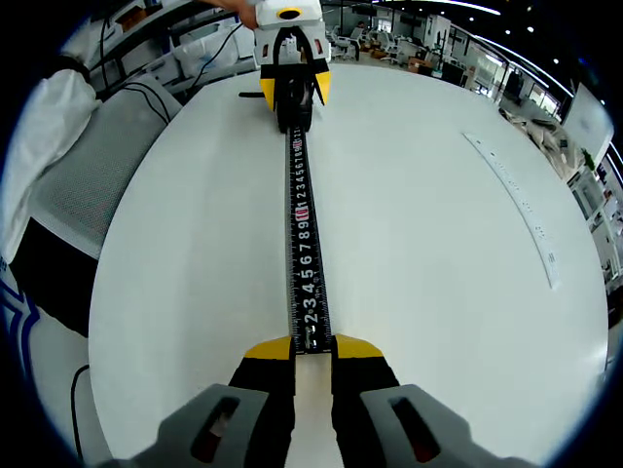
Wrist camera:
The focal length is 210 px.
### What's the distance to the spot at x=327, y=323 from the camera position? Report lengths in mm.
approx. 116 millimetres

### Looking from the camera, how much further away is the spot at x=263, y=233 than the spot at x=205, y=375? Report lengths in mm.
approx. 57 millimetres

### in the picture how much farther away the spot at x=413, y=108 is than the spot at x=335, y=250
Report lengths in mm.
approx. 136 millimetres

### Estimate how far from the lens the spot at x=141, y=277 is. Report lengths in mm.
approx. 148 millimetres

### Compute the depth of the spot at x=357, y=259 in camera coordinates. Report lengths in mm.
approx. 155 millimetres

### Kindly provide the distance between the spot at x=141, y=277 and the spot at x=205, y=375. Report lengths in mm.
approx. 117 millimetres

